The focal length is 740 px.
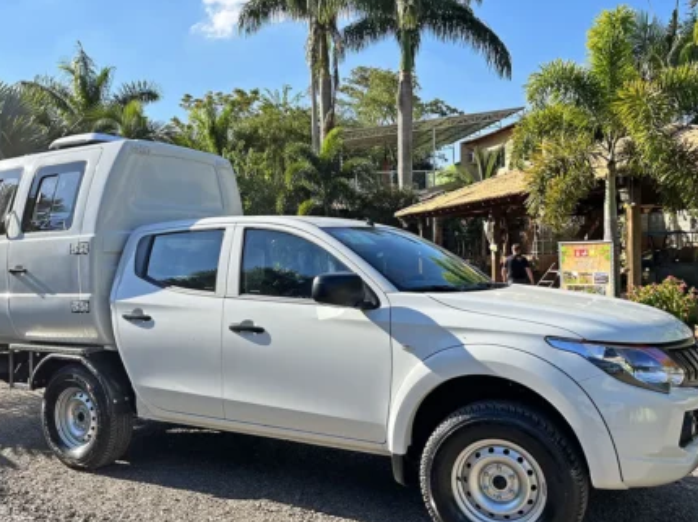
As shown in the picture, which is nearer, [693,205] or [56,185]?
[56,185]

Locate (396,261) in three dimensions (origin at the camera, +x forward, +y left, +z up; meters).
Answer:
(4.72, -0.30, -0.01)

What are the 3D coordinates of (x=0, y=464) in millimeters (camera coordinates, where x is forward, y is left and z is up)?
(5667, 2758, -1615)

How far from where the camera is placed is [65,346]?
5.62 metres

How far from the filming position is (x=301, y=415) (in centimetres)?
450

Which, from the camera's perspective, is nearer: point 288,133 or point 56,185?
point 56,185

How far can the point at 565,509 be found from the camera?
3.76 metres

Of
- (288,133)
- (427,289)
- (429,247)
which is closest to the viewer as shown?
(427,289)

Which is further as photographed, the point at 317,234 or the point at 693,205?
the point at 693,205

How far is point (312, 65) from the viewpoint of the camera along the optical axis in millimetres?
29935

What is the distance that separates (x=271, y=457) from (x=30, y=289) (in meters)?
2.33

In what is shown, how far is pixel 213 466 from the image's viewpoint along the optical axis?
221 inches

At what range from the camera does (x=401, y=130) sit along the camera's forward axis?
28.1m

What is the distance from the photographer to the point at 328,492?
503 centimetres

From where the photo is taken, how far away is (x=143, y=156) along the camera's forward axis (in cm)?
574

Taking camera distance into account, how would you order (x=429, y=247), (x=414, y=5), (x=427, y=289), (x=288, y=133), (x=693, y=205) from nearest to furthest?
(x=427, y=289), (x=429, y=247), (x=693, y=205), (x=414, y=5), (x=288, y=133)

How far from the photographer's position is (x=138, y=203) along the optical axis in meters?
5.70

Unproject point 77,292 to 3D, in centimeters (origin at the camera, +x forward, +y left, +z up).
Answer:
(536, 202, -23)

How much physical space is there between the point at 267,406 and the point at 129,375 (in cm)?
125

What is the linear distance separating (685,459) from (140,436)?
4.50 m

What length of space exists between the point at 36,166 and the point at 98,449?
2.35 m

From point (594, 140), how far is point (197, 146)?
56.5ft

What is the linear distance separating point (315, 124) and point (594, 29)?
19.2m
